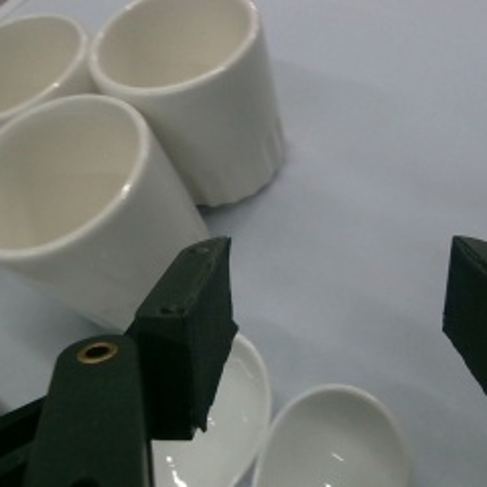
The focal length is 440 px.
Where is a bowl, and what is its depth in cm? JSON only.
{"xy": [335, 441], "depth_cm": 13.2}
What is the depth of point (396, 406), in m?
0.150
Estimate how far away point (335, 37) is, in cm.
25.1
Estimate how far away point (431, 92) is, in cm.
22.0
